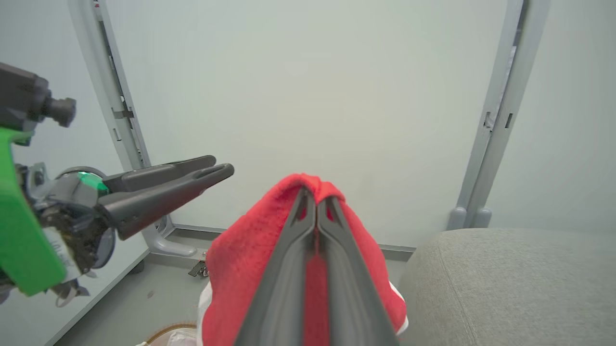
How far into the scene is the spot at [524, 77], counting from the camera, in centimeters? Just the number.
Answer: 50.2
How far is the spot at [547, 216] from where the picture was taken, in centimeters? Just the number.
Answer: 60.8
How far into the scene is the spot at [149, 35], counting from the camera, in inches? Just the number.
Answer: 23.2
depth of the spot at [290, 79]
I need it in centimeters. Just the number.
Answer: 58.4
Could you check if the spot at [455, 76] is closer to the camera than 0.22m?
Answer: No.
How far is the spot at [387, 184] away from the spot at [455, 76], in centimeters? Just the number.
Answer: 30.5
